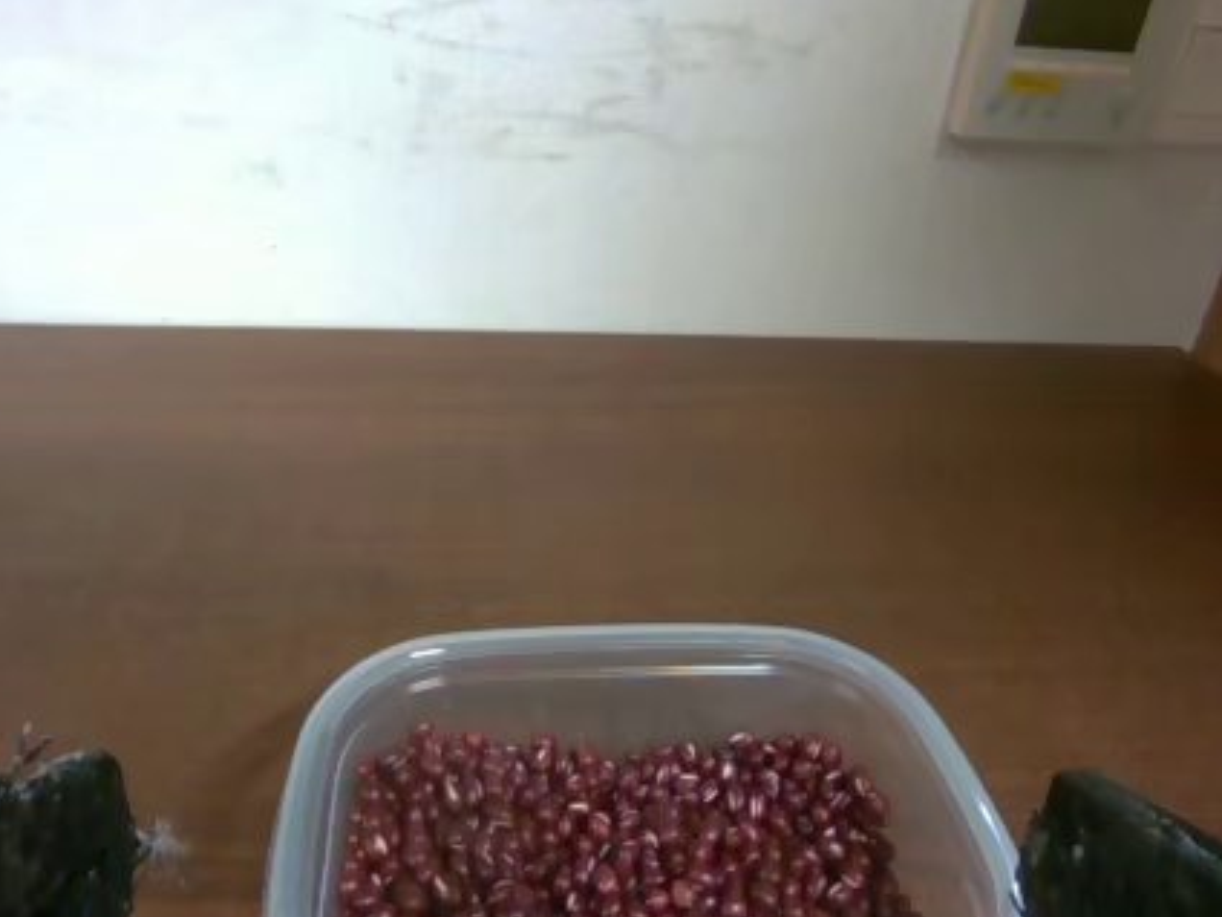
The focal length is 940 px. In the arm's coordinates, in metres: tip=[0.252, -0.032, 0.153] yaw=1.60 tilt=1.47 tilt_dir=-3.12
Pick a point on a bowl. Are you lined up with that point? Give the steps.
Bowl: at (621, 687)
Where the gripper would land if lowered vertically: below the image
Error right in the image ≈ 0.015 m
Error up in the image ≈ 0.129 m
Image right, in the arm's axes = (cos(yaw), sin(yaw)) = (cos(1.60), sin(1.60)) = (-0.029, 1.000)
Image up, in the arm's axes = (-sin(yaw), cos(yaw)) = (-1.000, -0.029)
Move = error right × image right + error up × image up = 0.015 × (-0.029, 1.000) + 0.129 × (-1.000, -0.029) = (-0.129, 0.011) m
Target = tip + move = (0.252, -0.032) + (-0.129, 0.011) = (0.123, -0.021) m
Distance to move = √((-0.129)² + 0.011²) = 0.129 m
Lined up (within 0.02 m)? 0.129 ≥ 0.02, so no
